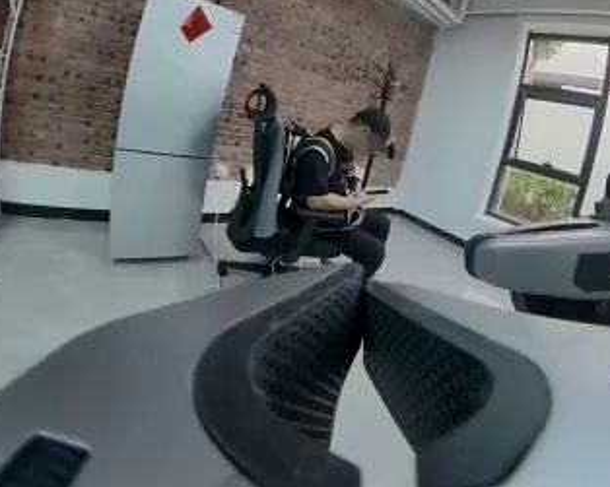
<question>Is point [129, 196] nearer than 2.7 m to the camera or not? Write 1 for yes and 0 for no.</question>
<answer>1</answer>
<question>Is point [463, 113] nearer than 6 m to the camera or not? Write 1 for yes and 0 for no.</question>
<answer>1</answer>
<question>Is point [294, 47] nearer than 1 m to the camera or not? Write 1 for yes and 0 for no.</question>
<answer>0</answer>
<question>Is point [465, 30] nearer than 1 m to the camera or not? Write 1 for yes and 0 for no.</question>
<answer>0</answer>
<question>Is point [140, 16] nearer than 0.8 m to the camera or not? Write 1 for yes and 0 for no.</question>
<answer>0</answer>
